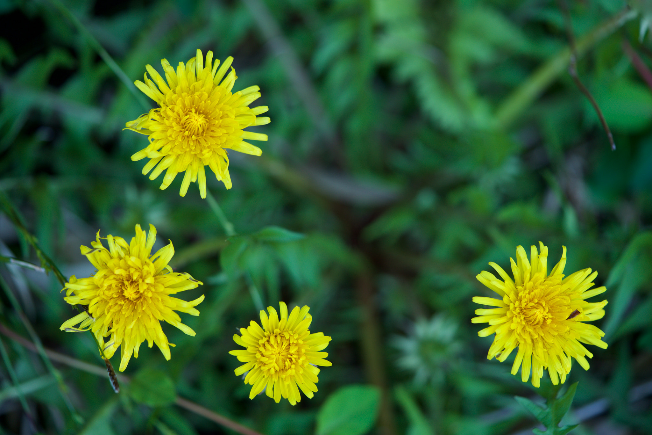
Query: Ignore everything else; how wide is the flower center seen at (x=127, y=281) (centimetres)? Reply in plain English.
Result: The estimated width of the flower center seen at (x=127, y=281) is 1.6 centimetres.
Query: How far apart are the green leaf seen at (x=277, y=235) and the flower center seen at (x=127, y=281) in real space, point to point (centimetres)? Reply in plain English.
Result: Measured point to point, the green leaf seen at (x=277, y=235) and the flower center seen at (x=127, y=281) are 4.3 centimetres apart.
